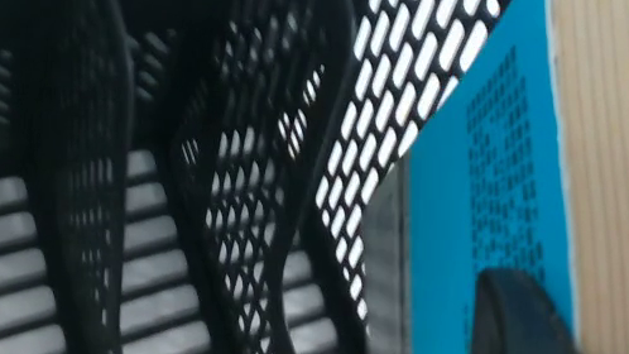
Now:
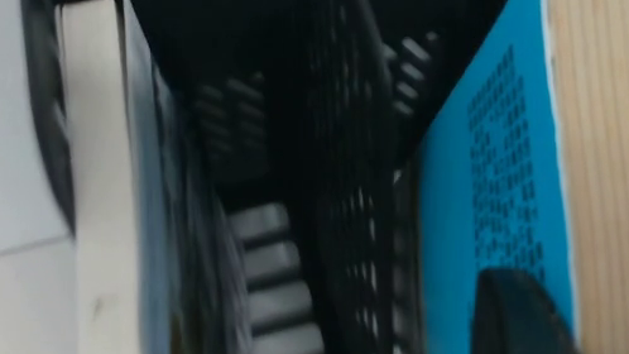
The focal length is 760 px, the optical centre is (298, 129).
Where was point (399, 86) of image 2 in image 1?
[141, 74]
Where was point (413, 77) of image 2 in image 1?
[155, 67]
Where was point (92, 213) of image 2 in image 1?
out of view
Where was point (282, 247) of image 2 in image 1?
[18, 217]
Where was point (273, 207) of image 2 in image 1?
[10, 181]
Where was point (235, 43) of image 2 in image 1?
out of view
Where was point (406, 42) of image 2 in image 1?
[149, 36]
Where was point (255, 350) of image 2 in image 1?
out of view
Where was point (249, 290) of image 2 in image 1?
out of view
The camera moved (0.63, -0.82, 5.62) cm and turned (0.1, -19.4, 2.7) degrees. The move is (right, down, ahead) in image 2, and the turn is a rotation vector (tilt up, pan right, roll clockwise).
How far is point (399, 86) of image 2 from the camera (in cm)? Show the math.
In image 1: (141, 74)
Lens distortion: small
Corrected for the turn = (141, 74) rotated by (-0.1, 19.4, -2.7) degrees = (399, 77)
Shift in y = 77 - 86 = -9 px, too small to triangulate
Depth by eye ≈ 35.3 cm
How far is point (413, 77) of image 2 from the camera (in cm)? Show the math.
In image 1: (155, 67)
Lens distortion: small
Corrected for the turn = (155, 67) rotated by (-0.1, 19.4, -2.7) degrees = (412, 69)
Shift in y = 69 - 77 = -8 px, too small to triangulate
Depth by eye ≈ 34.8 cm
